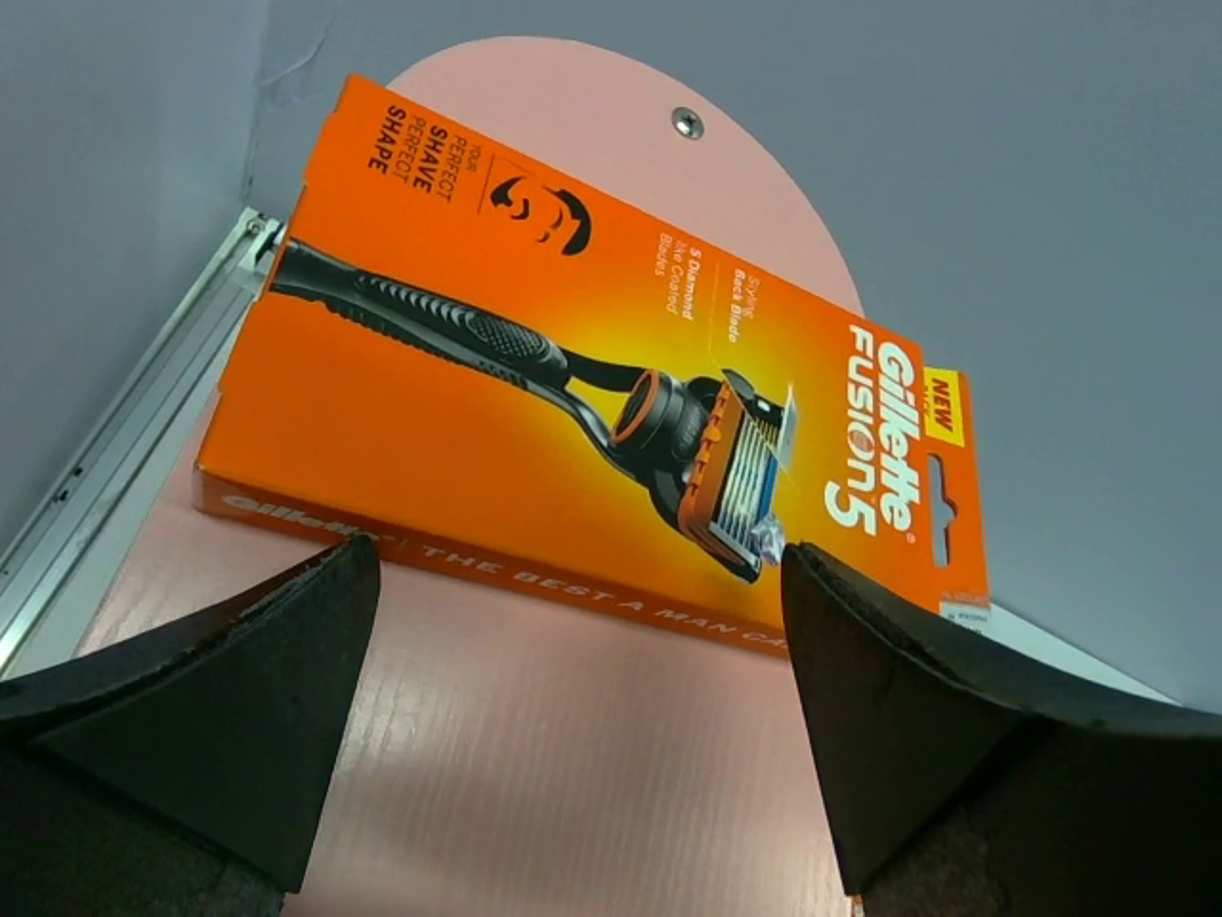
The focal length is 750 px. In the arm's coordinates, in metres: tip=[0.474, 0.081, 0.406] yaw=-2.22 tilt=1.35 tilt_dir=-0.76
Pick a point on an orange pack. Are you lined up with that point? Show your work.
Orange pack: pixel (493, 371)
Where the gripper would land if it went straight down: (581, 553)
Error right in the picture ≈ -0.023 m
Error up in the picture ≈ 0.033 m
Picture right, in the arm's axes = (cos(yaw), sin(yaw)) = (cos(-2.22), sin(-2.22)) = (-0.605, -0.797)
Picture up, in the arm's axes = (-sin(yaw), cos(yaw)) = (0.797, -0.605)
Move = error right * picture right + error up * picture up = -0.023 * (-0.605, -0.797) + 0.033 * (0.797, -0.605) = (0.040, -0.002) m
Target = tip + move = (0.474, 0.081) + (0.040, -0.002) = (0.514, 0.079) m
Length of the move = sqrt(0.040^2 + (-0.002)^2) = 0.040 m
Lined up (within 0.02 m)? 0.040 >= 0.02, so no
